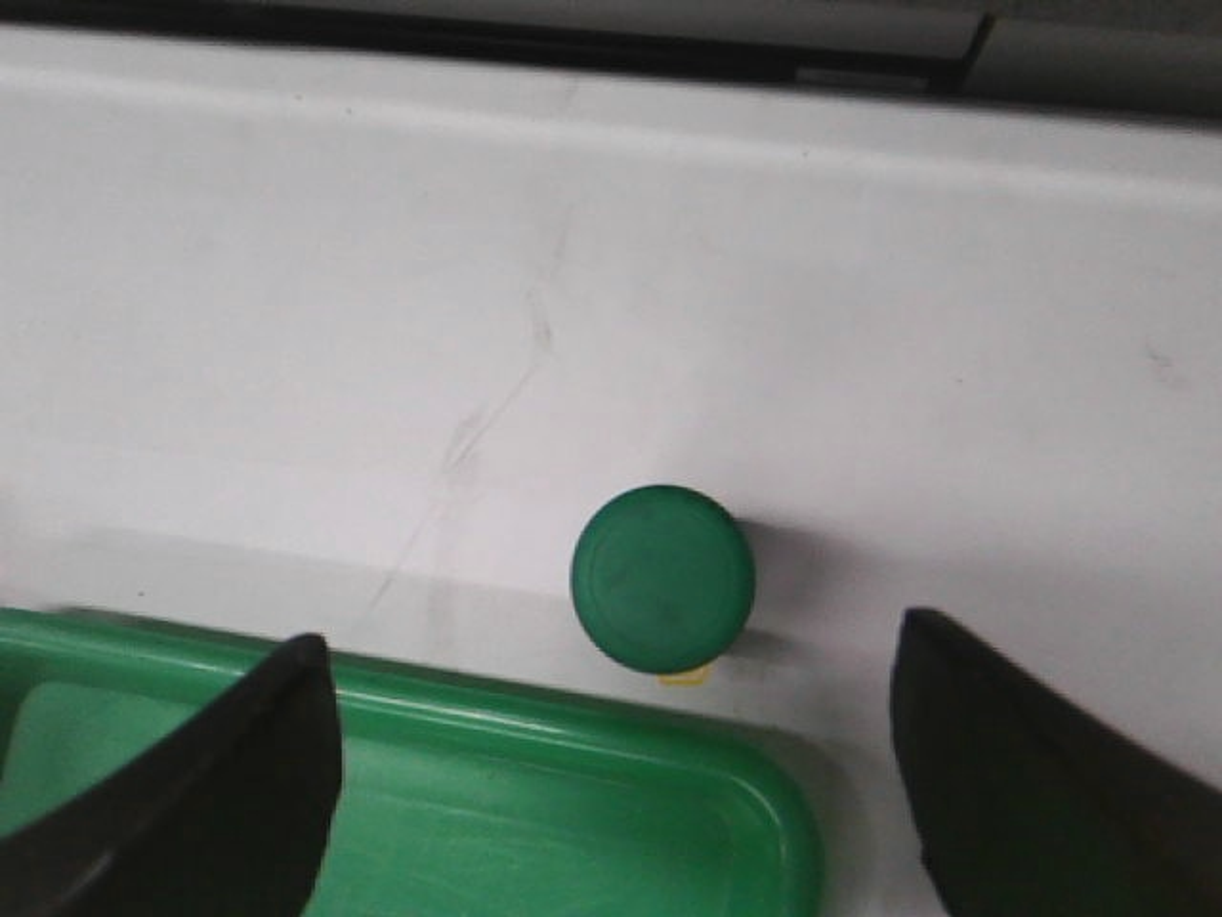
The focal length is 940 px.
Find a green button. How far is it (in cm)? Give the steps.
Pixel: (663, 568)
Edges: (662, 486), (662, 673)
Span in the image = 673 - 486 = 187 px
Real span ≈ 3.9 cm
Depth = focal length · real span / span in the image = 940 · 3.9 / 187 = 19.6 cm
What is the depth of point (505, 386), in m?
0.287
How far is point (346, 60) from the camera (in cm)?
31.3
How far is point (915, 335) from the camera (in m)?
0.278
